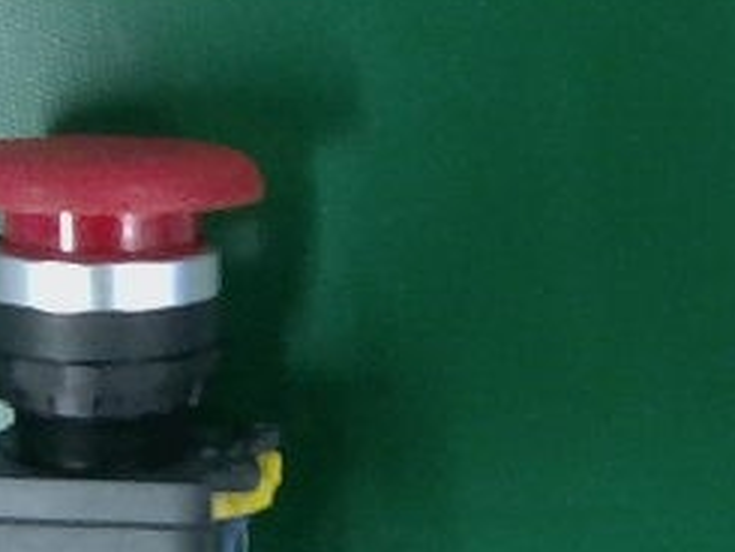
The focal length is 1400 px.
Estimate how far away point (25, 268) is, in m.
0.162
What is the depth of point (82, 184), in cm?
16.1
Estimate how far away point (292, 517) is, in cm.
19.4
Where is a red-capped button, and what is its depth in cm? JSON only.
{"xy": [79, 196], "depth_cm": 16.1}
